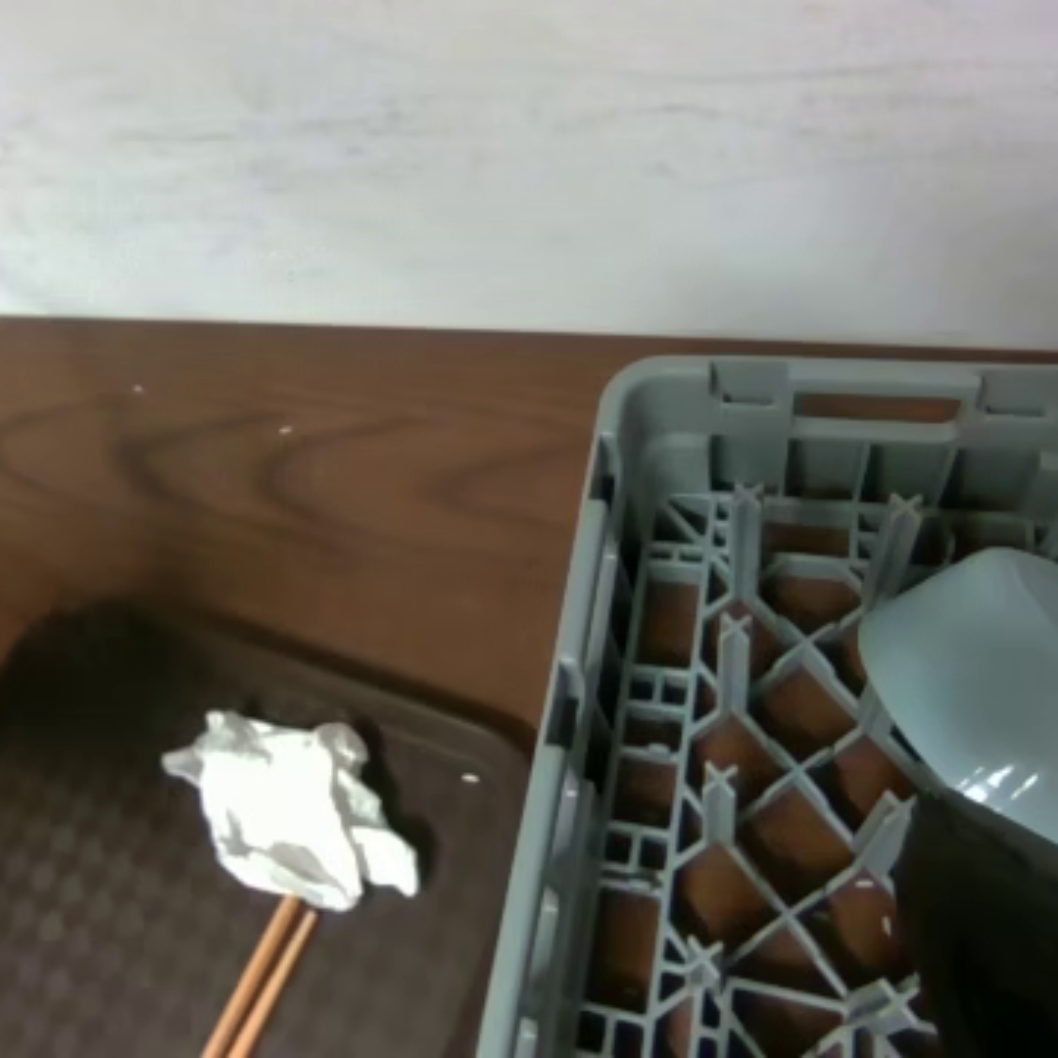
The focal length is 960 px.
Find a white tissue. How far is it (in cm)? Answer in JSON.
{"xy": [304, 839], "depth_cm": 40.9}
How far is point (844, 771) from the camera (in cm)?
37.0
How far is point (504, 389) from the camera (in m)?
0.524
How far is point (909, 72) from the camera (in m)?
0.354
